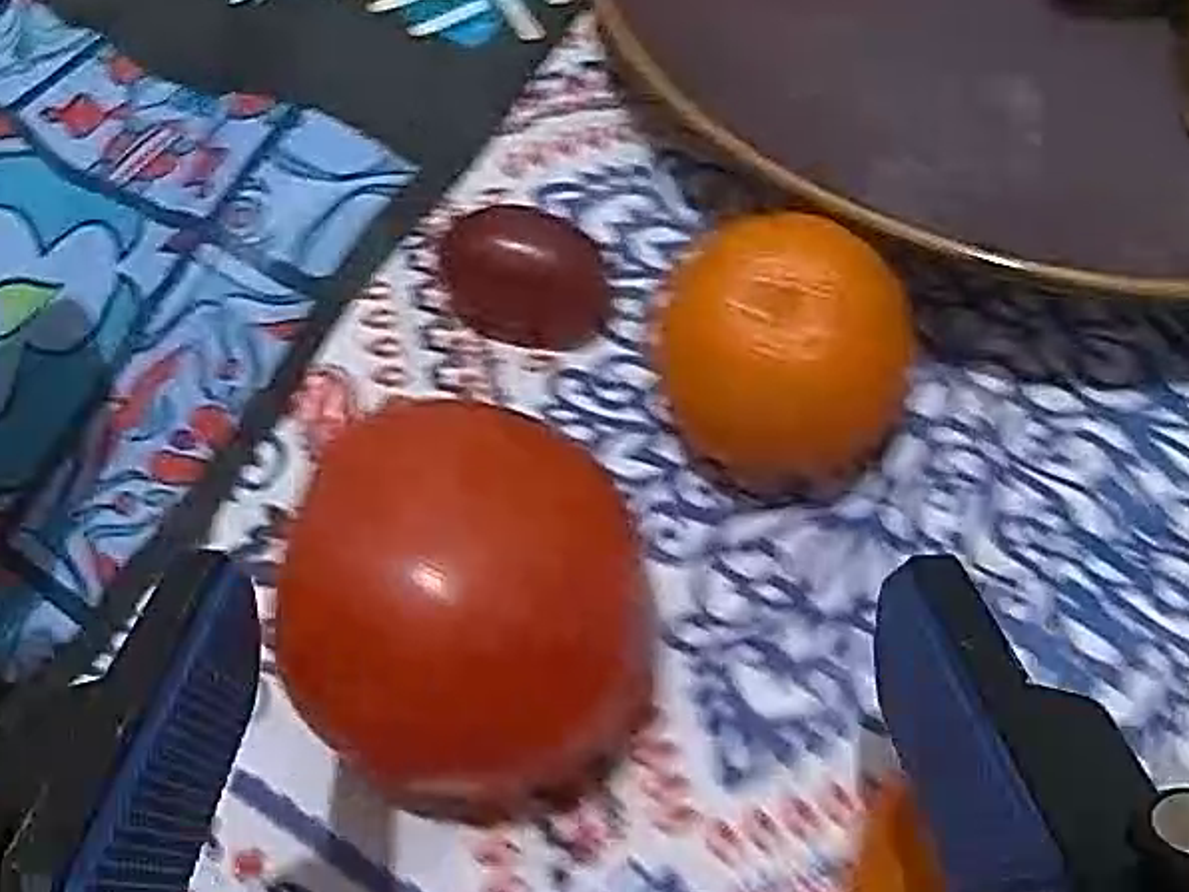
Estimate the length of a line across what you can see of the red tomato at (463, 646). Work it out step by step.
Physical size ≈ 5.0 cm
Edge pixels: (456, 810), (475, 402)
Apparent size = √((475 - 456)² + (810 - 402)²) = 408 px
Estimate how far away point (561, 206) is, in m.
0.213
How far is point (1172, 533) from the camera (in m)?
0.160
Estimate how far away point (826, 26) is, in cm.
22.5
